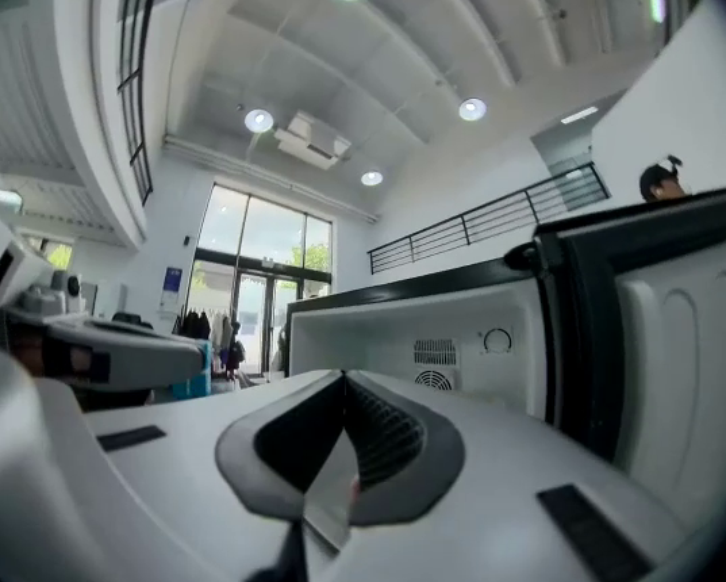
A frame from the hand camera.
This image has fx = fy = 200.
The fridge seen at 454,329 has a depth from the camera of 1.2 feet.
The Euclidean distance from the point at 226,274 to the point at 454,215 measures 15.6 feet.
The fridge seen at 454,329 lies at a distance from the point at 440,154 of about 17.3 feet.
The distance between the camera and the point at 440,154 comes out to 13.5 feet.
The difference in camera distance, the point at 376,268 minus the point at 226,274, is 6.7 feet.
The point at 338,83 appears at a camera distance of 8.6 feet.
